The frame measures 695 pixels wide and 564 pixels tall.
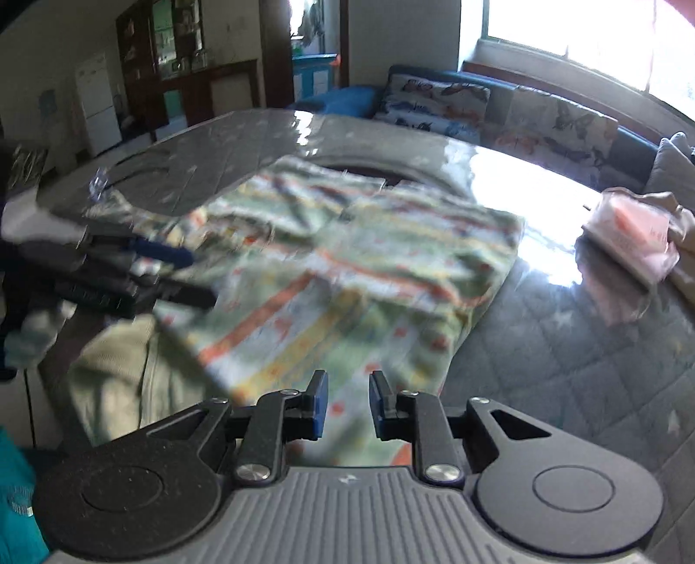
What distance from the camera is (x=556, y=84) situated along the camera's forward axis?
1.718 metres

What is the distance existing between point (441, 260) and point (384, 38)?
2.350m

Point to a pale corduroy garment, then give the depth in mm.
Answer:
(113, 373), 178 mm

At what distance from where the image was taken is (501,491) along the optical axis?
48mm

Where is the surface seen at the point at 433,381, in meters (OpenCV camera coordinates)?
(0.051, 0.049, 0.187)

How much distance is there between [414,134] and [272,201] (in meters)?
0.381

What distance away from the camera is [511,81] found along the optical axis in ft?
5.567

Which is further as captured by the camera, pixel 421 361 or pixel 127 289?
pixel 421 361

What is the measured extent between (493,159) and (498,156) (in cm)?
3.2

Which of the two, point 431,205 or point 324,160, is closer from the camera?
point 431,205

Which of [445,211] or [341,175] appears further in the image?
[341,175]

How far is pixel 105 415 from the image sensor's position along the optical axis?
0.157m

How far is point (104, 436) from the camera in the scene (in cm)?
14.9

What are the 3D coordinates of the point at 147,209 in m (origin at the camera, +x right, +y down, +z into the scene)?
(-0.294, -0.133, 0.391)

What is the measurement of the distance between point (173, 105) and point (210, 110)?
5.898 ft

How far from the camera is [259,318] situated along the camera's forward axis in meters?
0.225

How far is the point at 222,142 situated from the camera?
0.581 meters

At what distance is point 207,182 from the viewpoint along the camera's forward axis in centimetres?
43.9
